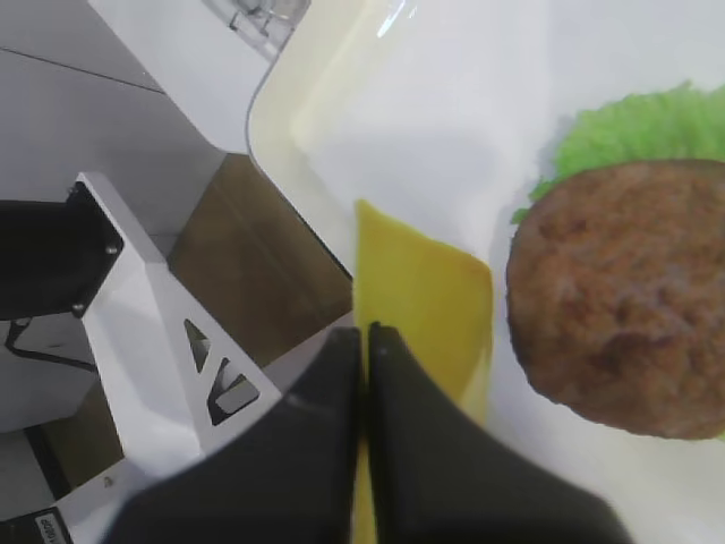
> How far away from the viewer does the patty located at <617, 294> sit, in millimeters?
About 181 millimeters.
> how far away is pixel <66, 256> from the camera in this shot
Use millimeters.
439 millimeters from the camera.
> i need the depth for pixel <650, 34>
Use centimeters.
Approximately 20.9 centimeters.
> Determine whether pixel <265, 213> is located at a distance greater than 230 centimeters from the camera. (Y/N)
N.
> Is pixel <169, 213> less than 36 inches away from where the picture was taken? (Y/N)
N.
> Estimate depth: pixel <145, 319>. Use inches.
About 19.1 inches from the camera.
